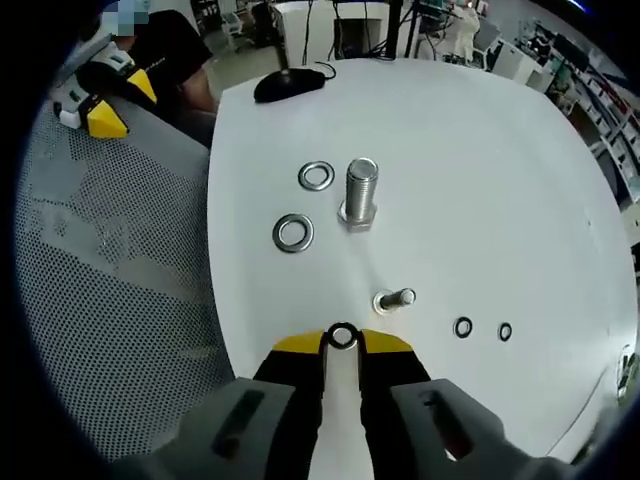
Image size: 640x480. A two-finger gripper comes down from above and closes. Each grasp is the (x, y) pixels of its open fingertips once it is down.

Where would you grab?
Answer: [[318, 186], [401, 204]]

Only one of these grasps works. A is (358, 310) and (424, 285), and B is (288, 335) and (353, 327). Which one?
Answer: A

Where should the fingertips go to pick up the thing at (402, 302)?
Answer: [[364, 312], [421, 288]]

